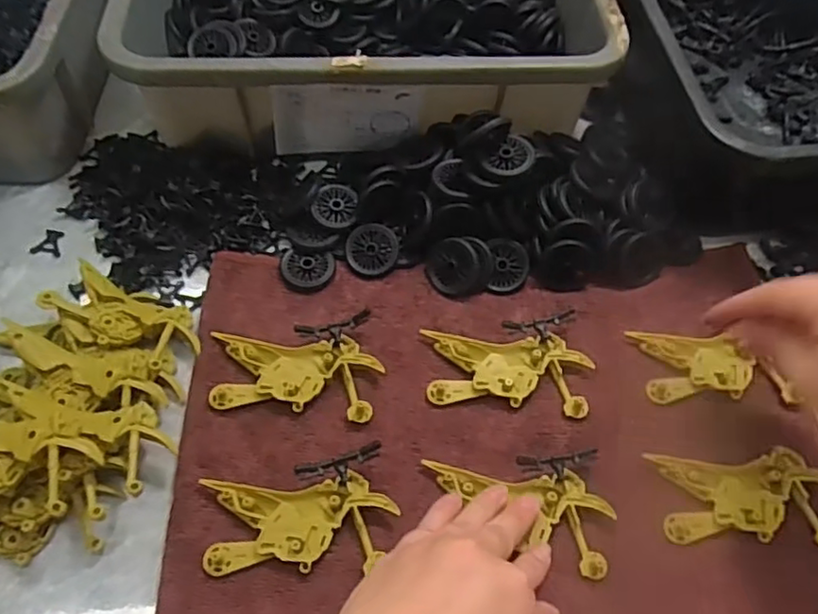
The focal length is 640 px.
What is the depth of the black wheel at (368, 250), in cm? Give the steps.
Endpoints: (344, 249), (399, 249)
Actual span ≈ 3.8 cm
Span in the image = 399 − 344 = 55 px
Depth = focal length × actual span ÷ span in the image = 640 × 3.8 ÷ 55 = 44.2 cm
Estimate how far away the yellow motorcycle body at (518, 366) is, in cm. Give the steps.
Endpoints: (432, 348), (594, 364)
Actual span ≈ 10.3 cm
Span in the image = √((594 − 432)² + (364 − 348)²) = 163 px
Depth = focal length × actual span ÷ span in the image = 640 × 10.3 ÷ 163 = 40.4 cm
